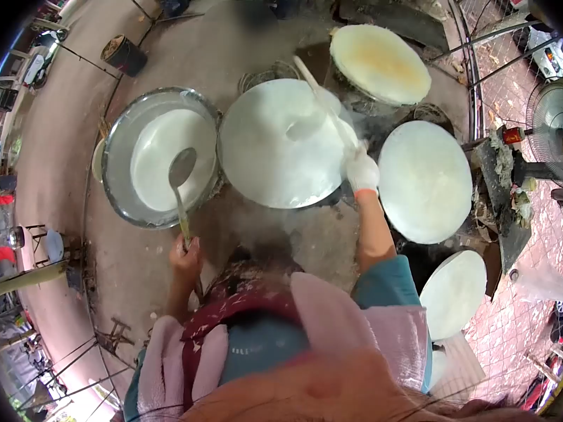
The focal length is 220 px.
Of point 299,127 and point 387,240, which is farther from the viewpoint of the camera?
point 299,127

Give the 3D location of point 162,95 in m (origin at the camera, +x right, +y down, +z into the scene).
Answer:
(-0.479, -0.470, 0.682)

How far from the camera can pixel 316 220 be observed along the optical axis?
1340 mm

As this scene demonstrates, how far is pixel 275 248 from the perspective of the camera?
4.251 ft

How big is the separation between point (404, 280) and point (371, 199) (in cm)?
20.2

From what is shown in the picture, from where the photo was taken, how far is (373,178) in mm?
505

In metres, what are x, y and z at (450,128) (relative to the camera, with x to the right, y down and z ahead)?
(1.002, -0.521, 0.936)

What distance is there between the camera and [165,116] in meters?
0.78

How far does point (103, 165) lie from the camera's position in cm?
65.1

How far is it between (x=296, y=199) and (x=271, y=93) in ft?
1.07

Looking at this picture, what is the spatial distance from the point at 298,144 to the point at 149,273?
1.62 metres

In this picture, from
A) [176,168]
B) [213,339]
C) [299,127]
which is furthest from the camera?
[299,127]

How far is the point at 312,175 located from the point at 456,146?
526 mm

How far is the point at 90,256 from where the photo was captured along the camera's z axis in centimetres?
146.8

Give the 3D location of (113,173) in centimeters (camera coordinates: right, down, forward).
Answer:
(-68.6, -16.6, 68.1)

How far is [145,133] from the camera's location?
788mm

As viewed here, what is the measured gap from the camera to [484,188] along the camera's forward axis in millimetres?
646

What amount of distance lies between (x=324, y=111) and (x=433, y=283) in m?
0.65

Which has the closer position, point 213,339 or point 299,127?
point 213,339

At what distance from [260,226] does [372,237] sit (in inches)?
37.72

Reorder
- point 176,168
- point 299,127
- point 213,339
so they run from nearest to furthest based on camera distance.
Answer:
point 213,339
point 176,168
point 299,127

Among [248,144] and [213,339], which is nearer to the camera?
[213,339]

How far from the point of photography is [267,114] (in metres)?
0.57
